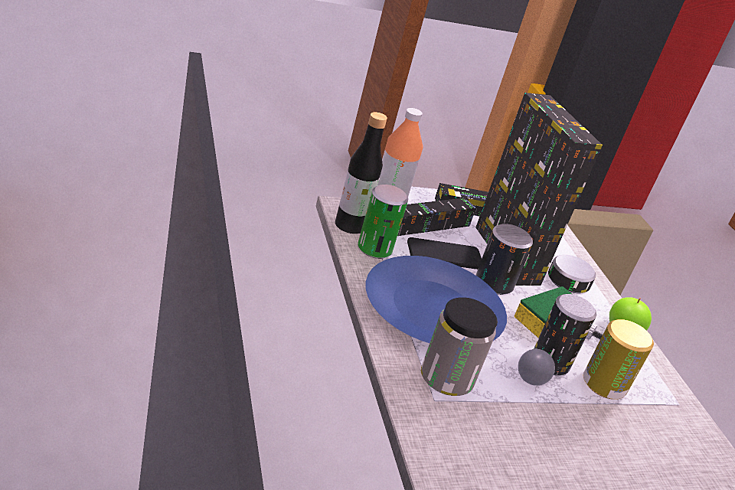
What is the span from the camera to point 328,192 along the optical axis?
3.501 metres

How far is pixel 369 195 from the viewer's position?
57.62 inches

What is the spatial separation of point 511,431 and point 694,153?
4291 millimetres

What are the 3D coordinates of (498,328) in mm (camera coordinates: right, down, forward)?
(218, 138, 1328)

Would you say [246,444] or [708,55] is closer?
[246,444]

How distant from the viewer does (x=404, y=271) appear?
4.645 feet

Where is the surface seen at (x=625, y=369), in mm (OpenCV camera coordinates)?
(398, 192, 1231)

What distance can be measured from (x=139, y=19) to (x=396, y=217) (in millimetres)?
3759

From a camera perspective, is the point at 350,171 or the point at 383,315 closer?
the point at 383,315

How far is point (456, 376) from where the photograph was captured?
1.161 m

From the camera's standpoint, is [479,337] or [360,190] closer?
[479,337]

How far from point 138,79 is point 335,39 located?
1575mm

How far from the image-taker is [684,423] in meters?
1.267

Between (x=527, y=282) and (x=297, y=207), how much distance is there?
6.409 ft

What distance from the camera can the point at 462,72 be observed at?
5205 millimetres

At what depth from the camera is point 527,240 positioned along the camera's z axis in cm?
140.7

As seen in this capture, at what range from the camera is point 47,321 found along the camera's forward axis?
8.019 feet

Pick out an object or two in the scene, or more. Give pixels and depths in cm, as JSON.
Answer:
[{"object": "box", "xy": [540, 180], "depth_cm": 141.4}]
